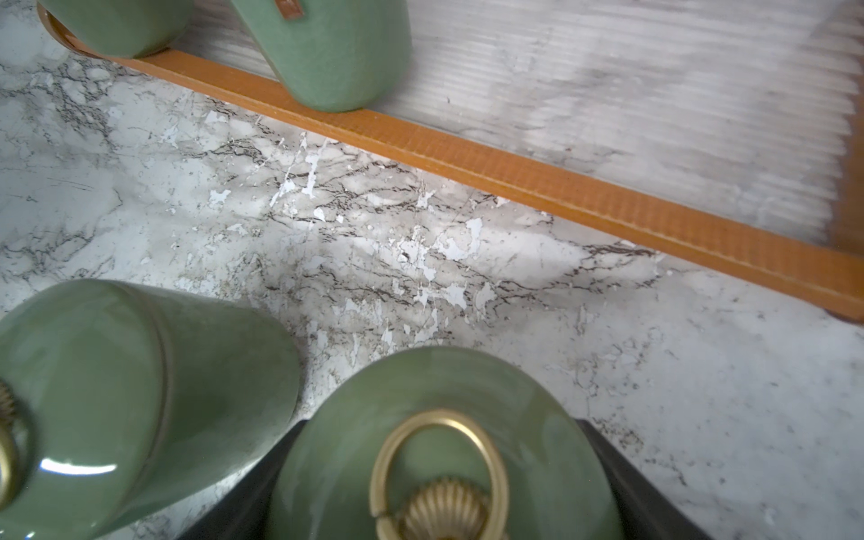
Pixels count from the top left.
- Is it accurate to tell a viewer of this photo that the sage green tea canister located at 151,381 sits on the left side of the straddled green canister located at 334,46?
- yes
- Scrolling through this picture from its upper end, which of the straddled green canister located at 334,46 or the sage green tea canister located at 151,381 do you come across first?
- the straddled green canister
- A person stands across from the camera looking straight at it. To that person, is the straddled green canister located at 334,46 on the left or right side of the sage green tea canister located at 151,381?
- left
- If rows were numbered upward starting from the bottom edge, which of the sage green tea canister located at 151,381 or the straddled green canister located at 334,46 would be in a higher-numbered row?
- the straddled green canister
